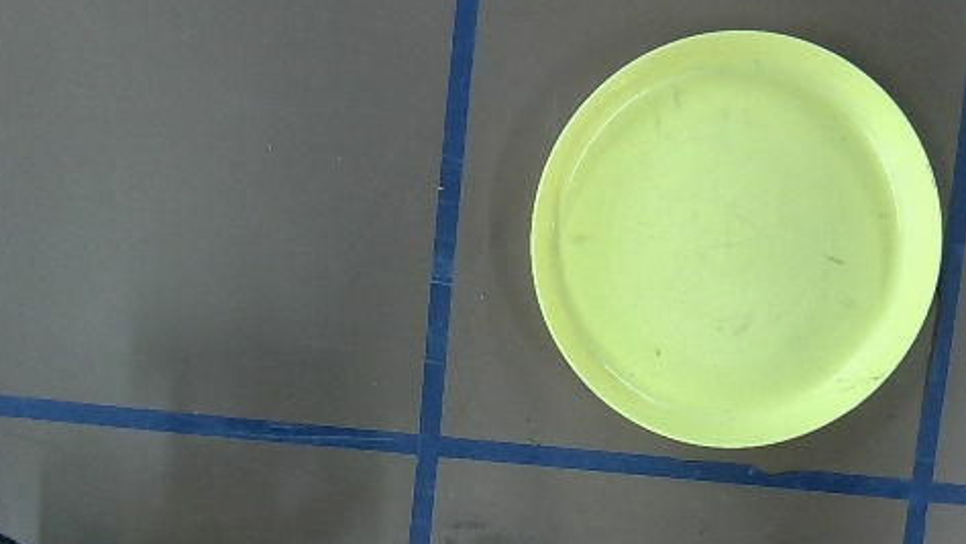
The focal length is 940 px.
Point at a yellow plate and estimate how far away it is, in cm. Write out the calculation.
Location: (736, 235)
Endpoints: (735, 31), (735, 445)
Size in the image = 445 - 31 = 414 px
Physical size ≈ 18.5 cm
Distance = focal length · physical size / size in the image = 940 · 18.5 / 414 = 42.0 cm
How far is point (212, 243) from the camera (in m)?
0.433
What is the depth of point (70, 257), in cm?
43.2
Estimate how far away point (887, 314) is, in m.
0.437
